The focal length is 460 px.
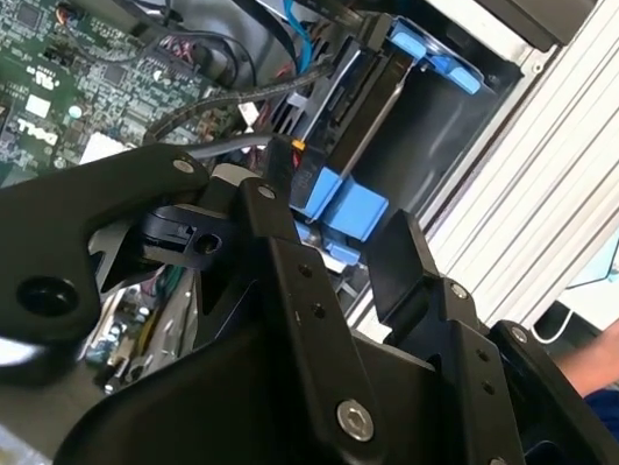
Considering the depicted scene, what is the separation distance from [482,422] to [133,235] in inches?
3.11

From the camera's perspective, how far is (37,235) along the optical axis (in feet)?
0.237

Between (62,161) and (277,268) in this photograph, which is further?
(62,161)

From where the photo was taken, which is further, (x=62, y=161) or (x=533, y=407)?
(x=62, y=161)

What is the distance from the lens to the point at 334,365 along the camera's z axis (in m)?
0.073

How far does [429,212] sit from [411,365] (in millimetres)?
145

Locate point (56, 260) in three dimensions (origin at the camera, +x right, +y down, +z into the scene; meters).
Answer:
(-0.038, 0.004, 0.070)

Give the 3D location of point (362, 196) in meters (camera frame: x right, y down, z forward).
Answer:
(0.027, -0.018, 0.232)

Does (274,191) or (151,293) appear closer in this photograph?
(274,191)

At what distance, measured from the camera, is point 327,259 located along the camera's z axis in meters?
0.247

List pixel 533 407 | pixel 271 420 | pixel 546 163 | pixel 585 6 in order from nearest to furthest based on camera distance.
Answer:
pixel 271 420, pixel 533 407, pixel 585 6, pixel 546 163

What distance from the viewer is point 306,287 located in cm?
8.7

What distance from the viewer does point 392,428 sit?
0.078 meters

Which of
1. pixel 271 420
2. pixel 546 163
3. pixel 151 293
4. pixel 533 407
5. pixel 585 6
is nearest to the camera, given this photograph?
pixel 271 420

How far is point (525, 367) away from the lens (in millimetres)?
109

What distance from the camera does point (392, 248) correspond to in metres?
0.149

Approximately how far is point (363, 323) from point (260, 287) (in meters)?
0.175

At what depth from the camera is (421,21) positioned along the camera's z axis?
0.659 feet

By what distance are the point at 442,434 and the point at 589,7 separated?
0.194 meters

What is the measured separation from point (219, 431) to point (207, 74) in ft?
1.000

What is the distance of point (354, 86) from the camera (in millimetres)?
212

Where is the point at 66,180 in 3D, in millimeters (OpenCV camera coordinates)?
(-45, -10, 85)

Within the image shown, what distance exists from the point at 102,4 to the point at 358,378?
0.325 meters
